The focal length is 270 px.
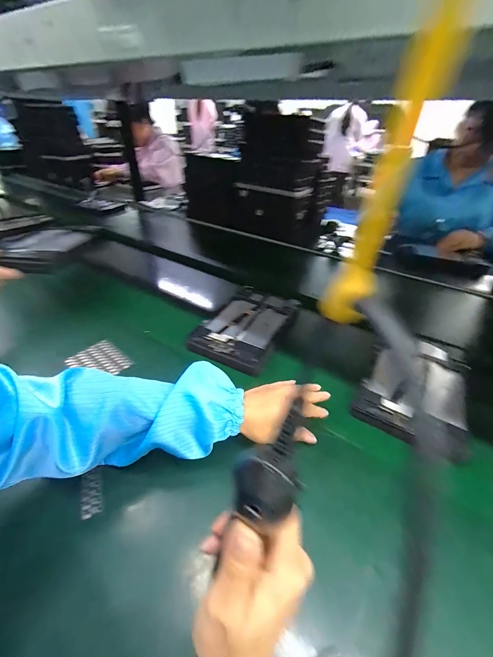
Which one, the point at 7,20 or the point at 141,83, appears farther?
the point at 141,83

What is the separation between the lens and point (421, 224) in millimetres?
1130

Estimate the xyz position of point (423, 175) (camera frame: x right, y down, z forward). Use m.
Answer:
(0.657, -0.569, 1.012)

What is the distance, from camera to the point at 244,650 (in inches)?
6.24

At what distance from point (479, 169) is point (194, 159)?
1018 millimetres

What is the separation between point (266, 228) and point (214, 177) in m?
0.279

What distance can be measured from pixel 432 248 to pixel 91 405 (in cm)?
107.9

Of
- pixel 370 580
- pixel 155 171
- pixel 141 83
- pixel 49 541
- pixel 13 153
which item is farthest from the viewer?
pixel 13 153

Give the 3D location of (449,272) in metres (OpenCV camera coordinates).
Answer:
(0.688, -0.189, 0.922)

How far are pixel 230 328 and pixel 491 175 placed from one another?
43.32 inches

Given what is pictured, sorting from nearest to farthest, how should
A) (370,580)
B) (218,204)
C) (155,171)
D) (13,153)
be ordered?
(370,580) → (218,204) → (155,171) → (13,153)

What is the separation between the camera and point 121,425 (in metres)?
0.305

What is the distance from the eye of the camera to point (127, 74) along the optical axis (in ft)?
1.457

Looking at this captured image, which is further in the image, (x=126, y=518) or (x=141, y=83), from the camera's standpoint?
(x=141, y=83)

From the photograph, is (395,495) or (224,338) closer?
(395,495)

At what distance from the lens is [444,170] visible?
3.219 ft

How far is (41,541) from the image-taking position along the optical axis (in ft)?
0.999

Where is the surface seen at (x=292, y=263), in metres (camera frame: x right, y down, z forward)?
(0.160, -0.227, 0.952)

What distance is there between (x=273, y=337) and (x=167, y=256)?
517 mm

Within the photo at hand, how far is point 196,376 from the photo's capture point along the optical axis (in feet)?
1.139

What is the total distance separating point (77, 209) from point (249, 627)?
145.9 cm

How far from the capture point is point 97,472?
346mm

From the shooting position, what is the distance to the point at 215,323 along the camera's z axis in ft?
1.861
